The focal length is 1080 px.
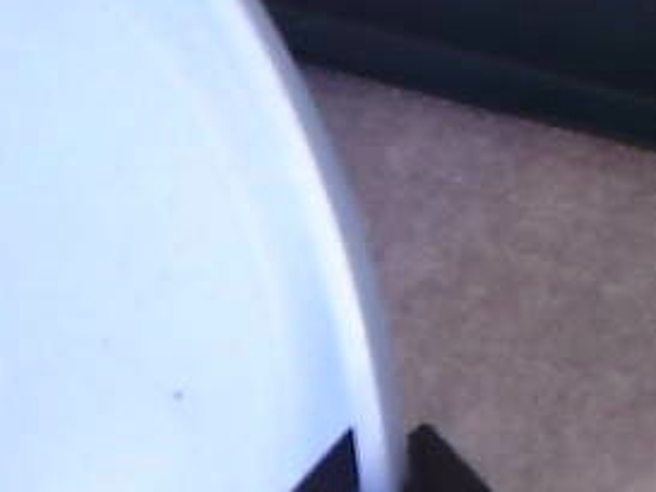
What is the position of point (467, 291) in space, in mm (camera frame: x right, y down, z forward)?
(36, 12, 280)

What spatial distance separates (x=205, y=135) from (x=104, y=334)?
3.6 cm

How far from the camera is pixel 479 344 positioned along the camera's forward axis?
27.7 centimetres

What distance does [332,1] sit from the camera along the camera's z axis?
306 mm

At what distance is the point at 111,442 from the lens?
15.6 cm

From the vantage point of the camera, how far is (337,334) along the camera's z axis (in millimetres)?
101

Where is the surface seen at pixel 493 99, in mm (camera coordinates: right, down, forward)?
(44, -39, 282)

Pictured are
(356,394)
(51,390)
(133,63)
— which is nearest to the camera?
(356,394)

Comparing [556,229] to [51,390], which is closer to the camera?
[51,390]

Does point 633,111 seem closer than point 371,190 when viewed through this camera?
Yes

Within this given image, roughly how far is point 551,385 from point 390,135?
0.261ft

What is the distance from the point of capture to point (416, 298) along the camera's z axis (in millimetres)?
284

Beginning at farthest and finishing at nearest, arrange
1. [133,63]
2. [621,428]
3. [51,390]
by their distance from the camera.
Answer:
[621,428]
[51,390]
[133,63]

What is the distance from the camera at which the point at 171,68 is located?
0.13 meters

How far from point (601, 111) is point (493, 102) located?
0.03 metres

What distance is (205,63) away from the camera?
12.9 centimetres

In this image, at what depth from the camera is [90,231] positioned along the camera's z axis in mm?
149

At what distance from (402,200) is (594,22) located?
69 millimetres

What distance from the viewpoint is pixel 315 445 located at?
133mm

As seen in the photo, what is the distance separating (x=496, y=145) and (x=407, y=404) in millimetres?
72

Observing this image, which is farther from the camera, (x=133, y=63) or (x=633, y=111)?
(x=633, y=111)

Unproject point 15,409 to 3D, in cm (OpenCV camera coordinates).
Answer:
(-4.6, 2.4, 16.6)

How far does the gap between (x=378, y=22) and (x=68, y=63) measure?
0.554 ft
